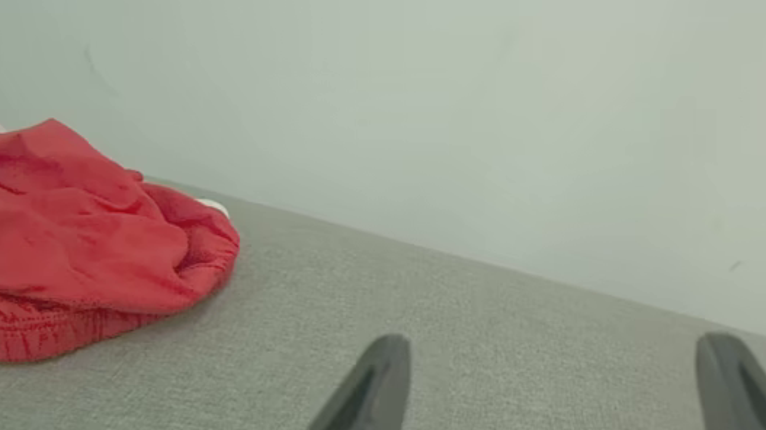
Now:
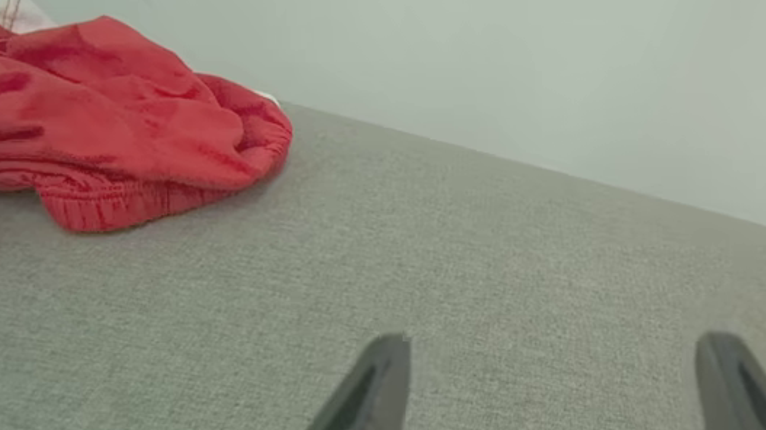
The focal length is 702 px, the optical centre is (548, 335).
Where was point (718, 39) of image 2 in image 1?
[673, 141]
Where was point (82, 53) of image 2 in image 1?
[24, 161]
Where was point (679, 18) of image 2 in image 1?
[635, 120]
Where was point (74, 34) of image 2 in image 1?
[17, 141]
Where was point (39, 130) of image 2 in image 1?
out of view
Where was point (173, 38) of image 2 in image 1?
[131, 127]
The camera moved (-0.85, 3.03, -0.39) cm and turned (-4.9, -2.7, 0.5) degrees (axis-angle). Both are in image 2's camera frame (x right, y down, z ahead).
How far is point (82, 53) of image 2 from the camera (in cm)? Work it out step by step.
In image 1: (24, 161)
Lens distortion: too large to triangulate
Depth ≈ 34.9 cm
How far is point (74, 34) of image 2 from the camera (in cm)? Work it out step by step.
In image 1: (17, 141)
Lens distortion: too large to triangulate
Depth ≈ 34.7 cm
